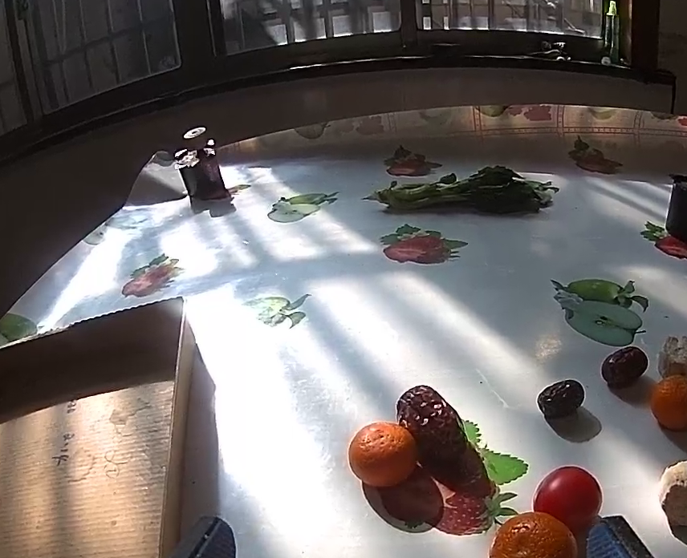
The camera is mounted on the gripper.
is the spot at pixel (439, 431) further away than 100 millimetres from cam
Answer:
yes
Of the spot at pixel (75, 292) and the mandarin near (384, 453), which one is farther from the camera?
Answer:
the spot at pixel (75, 292)
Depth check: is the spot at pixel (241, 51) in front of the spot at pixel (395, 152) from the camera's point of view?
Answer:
no
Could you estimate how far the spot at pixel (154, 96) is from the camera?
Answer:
1420 millimetres
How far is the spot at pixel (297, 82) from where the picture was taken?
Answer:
1278 millimetres
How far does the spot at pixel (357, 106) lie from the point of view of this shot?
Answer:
1298 millimetres
